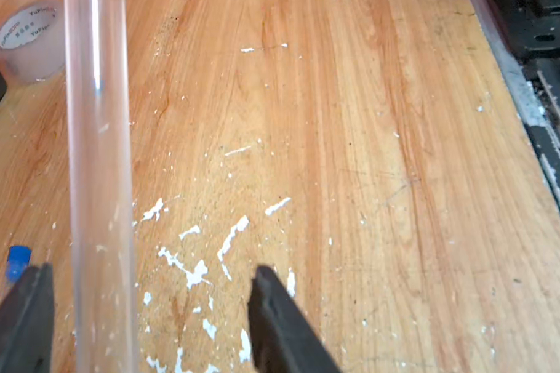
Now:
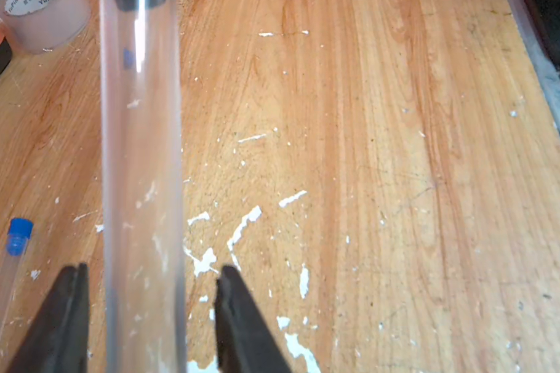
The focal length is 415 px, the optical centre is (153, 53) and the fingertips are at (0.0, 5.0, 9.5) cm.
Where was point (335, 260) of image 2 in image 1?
[319, 261]
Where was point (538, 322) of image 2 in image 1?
[510, 306]
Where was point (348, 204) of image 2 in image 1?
[329, 207]
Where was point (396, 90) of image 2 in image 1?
[370, 95]
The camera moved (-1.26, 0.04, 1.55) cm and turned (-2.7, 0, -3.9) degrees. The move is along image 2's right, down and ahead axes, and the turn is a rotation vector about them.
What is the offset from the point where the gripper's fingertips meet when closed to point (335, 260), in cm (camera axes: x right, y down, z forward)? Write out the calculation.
Same point in image 1: (319, 261)
Lens distortion: small
With the camera's turn undone = (319, 261) rotated by (2.7, 0, 3.9) degrees = (302, 248)
Disparity in x = 302 - 335 = -33 px
Pixels from centre = 302 - 153 = 149 px
Depth = (focal length * move right - pixels from centre * move ahead) / disparity = (415 * (-1.26) - 149 * 1.55) / (-33) = (-522.9 - 230.95) / (-33) = -753.85 / (-33) = 22.8 cm
Right of the camera ~ 10.0 cm
Down from the camera ~ 10.7 cm
From the fingertips = (right, down, depth) - fingertips = (10.0, 10.7, 22.8) - (0.0, 5.0, 9.5) = (10.0, 5.7, 13.3) cm
If I closed now, would that point be between the fingertips? no
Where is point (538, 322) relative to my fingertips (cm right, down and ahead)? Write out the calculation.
Same point in image 1: (510, 306)
Lens distortion: small
With the camera's turn undone = (510, 306) rotated by (2.7, 0, 3.9) degrees = (483, 303)
Disparity in x = 483 - 538 = -55 px
Pixels from centre = 483 - 153 = 330 px
Depth = (focal length * move right - pixels from centre * move ahead) / disparity = (415 * (-1.26) - 330 * 1.55) / (-55) = (-522.9 - 511.5) / (-55) = -1034.4 / (-55) = 18.8 cm
Right of the camera ~ 17.5 cm
Down from the camera ~ 11.5 cm
From the fingertips = (right, down, depth) - fingertips = (17.5, 11.5, 18.8) - (0.0, 5.0, 9.5) = (17.5, 6.5, 9.3) cm
If I closed now, would that point be between the fingertips? no
